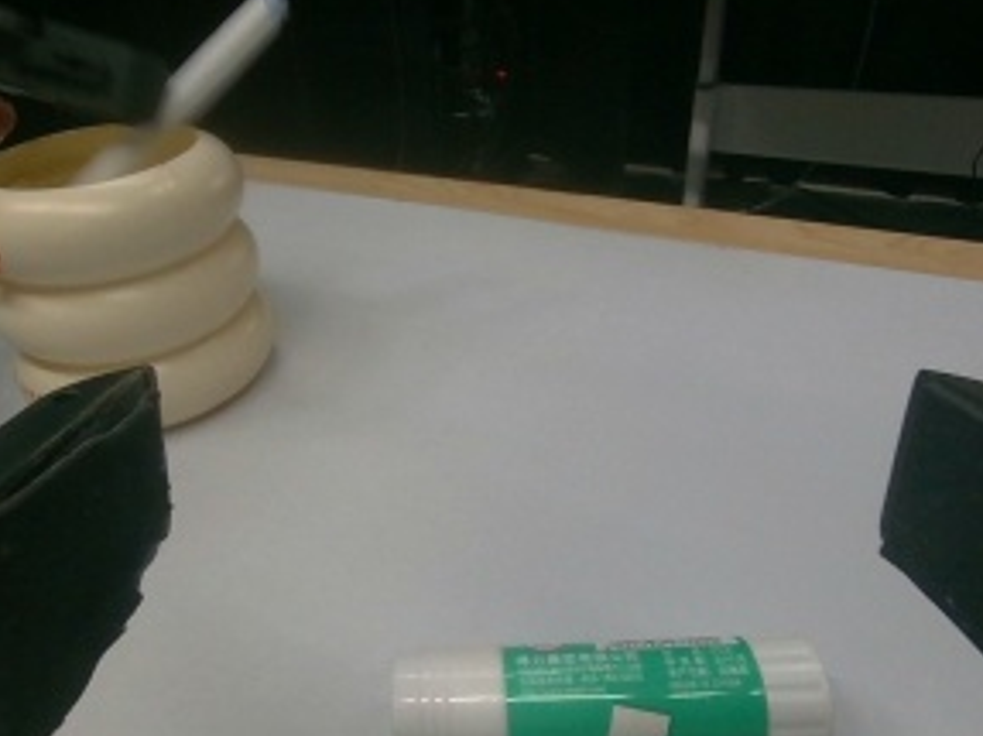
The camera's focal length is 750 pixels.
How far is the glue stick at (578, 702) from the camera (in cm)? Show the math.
True size ≈ 9.6 cm
Endpoints: (394, 706), (829, 697)
Size in the image = sqrt((829 - 394)^2 + (706 - 697)^2) = 435 px
Depth = focal length * true size / size in the image = 750 * 9.6 / 435 = 16.6 cm
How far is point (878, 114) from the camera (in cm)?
150.7
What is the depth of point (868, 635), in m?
0.20
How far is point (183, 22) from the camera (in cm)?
132.5
